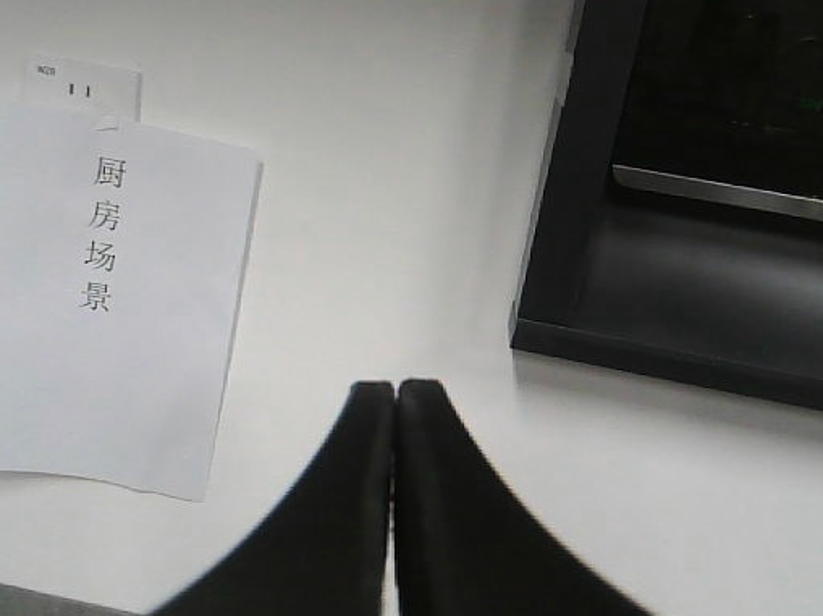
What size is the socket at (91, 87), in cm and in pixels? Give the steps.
Actual size ≈ 8.4 cm
Edges: (25, 77), (139, 95)
Size in the image = √((139 − 25)² + (95 − 77)²) = 115 px
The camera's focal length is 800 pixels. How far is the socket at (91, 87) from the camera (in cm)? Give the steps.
Distance = focal length × actual size / size in the image = 800 × 8.4 / 115 = 58.4 cm
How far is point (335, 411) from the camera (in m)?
0.614
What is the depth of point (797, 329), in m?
0.547
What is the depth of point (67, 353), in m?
0.612
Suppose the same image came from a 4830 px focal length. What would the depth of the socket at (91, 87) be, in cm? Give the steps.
Distance = focal length × actual size / size in the image = 4830 × 8.4 / 115 = 352.8 cm
